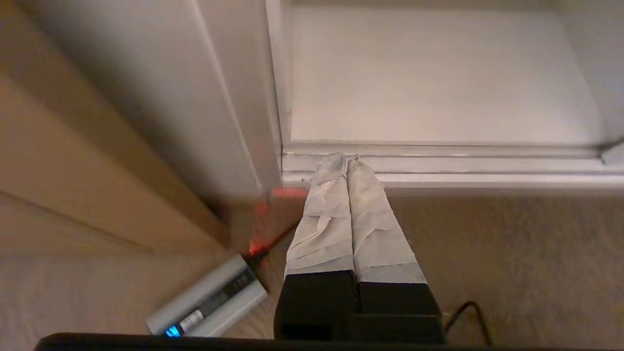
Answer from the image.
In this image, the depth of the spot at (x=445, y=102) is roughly 761 mm.
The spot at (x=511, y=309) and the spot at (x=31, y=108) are 797 mm apart.
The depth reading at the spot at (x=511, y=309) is 645 mm.
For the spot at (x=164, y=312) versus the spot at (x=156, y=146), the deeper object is the spot at (x=164, y=312).
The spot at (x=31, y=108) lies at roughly 204 mm from the camera.
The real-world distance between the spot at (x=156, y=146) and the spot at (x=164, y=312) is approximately 324 mm.
